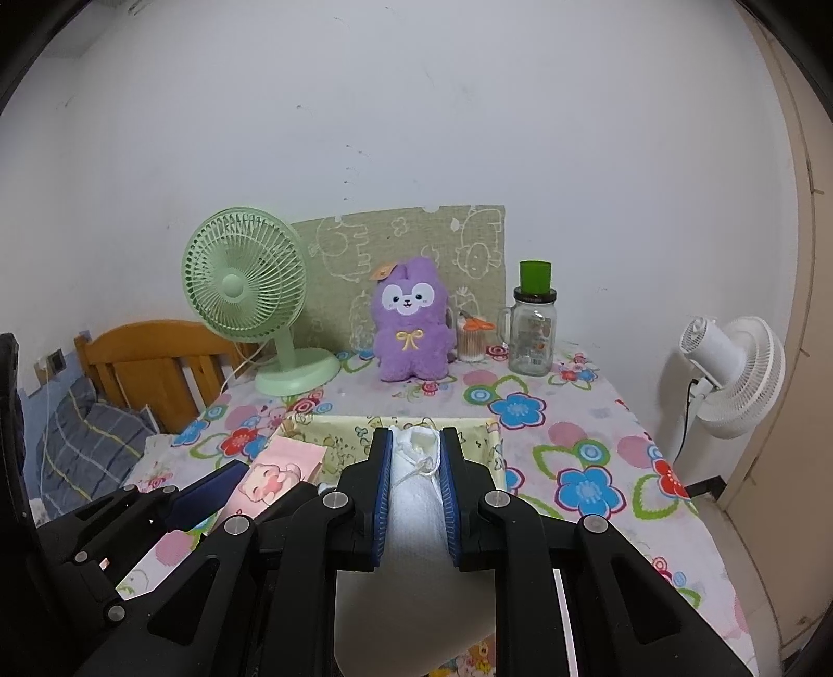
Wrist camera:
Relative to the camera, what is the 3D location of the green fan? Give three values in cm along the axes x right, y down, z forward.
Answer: (-23.8, -11.7, 39.5)
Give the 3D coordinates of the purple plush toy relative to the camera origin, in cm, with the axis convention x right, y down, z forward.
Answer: (-0.3, -2.0, 51.7)
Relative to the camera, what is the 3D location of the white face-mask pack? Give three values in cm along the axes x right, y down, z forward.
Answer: (-0.2, 7.6, 7.1)
